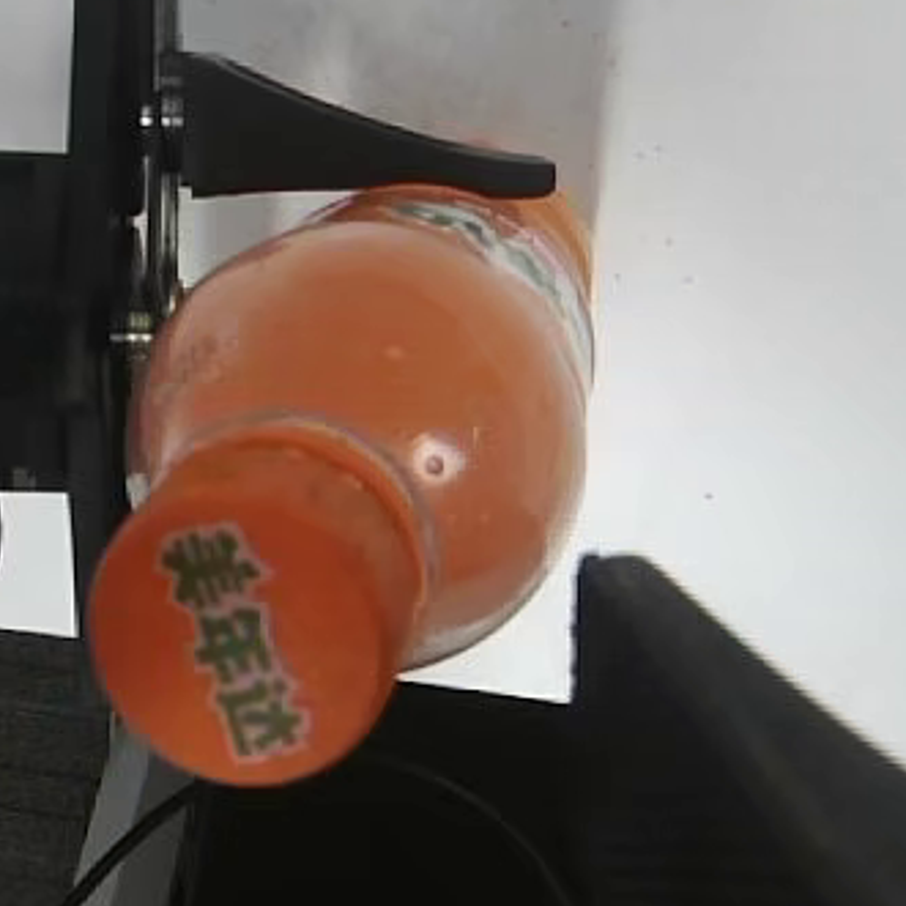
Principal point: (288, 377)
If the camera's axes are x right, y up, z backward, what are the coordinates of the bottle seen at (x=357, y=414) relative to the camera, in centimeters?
0.8, -0.4, -14.9
